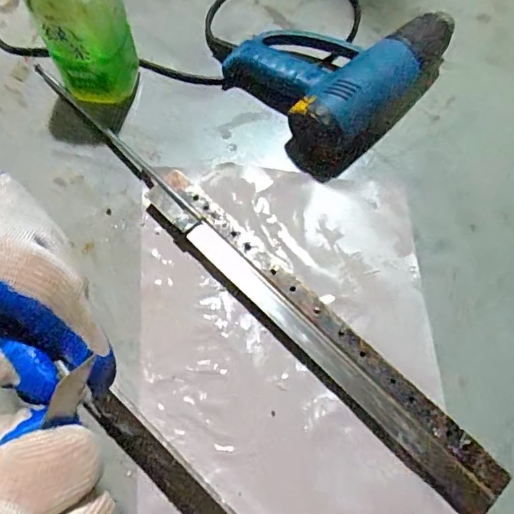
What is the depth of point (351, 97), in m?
0.55
